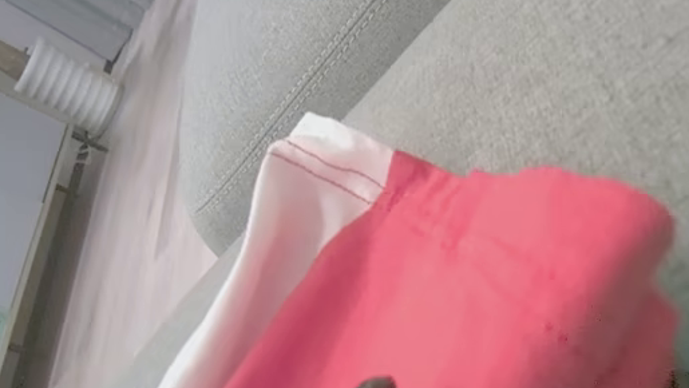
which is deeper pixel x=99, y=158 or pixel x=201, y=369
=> pixel x=99, y=158
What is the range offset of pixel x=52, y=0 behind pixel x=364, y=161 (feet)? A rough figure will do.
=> 12ft
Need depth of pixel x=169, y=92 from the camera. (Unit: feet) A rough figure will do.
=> 9ft
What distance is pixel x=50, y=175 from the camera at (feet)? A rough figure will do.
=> 10ft
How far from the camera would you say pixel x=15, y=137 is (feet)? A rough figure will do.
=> 10ft
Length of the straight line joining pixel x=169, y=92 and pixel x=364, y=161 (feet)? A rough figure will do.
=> 8ft
